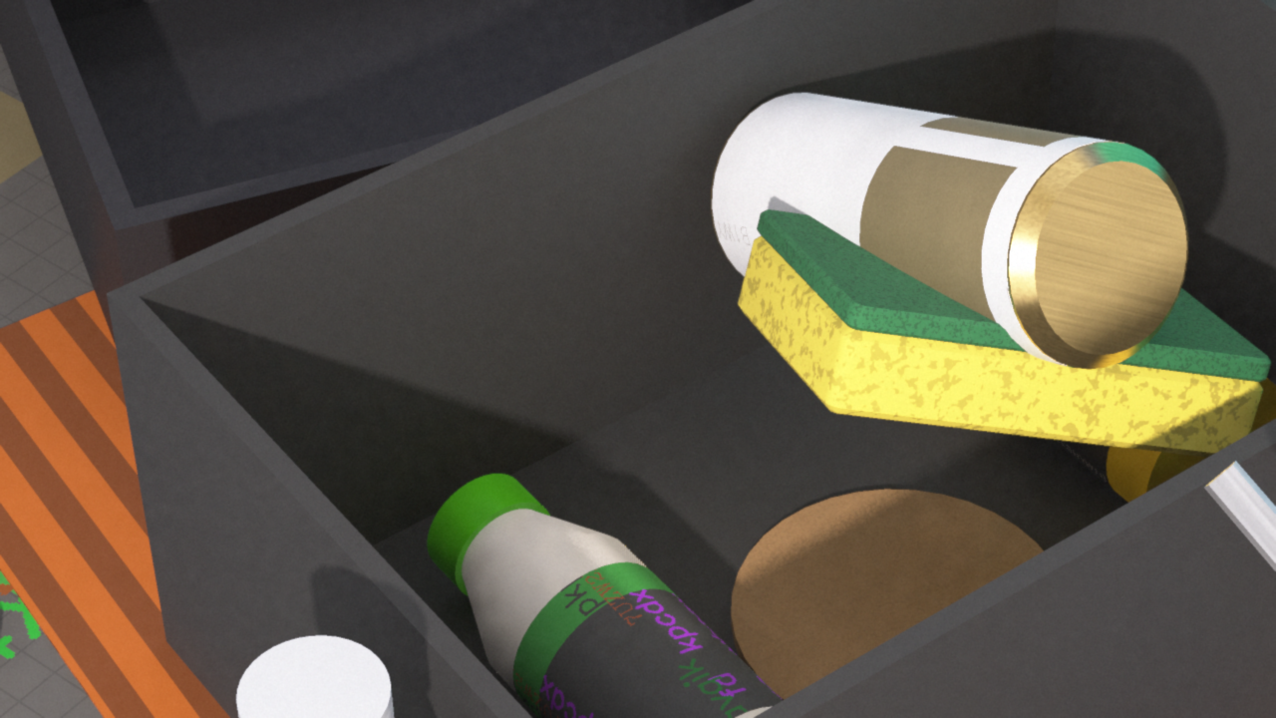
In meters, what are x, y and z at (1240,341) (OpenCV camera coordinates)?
(0.145, -0.004, 0.772)

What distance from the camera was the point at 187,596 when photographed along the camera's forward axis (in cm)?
79.7

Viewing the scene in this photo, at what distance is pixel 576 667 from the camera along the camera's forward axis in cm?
76.5

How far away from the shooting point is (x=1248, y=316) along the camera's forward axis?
2.908ft

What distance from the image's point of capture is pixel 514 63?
100.4cm

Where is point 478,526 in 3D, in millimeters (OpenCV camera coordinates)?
(-40, 42, 804)

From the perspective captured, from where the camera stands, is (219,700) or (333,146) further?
(333,146)

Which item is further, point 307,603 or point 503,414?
point 503,414

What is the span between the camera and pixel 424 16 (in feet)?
3.36

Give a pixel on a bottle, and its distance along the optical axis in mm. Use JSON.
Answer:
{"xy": [582, 615], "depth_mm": 770}

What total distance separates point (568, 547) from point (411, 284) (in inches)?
3.07

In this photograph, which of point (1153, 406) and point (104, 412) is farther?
point (104, 412)

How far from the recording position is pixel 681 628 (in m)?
0.77

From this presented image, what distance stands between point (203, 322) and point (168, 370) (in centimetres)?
3.4

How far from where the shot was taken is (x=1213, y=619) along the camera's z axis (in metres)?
0.73

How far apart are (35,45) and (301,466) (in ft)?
0.58

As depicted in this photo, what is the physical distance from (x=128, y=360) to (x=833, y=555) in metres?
0.20

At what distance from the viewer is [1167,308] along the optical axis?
74.7 cm
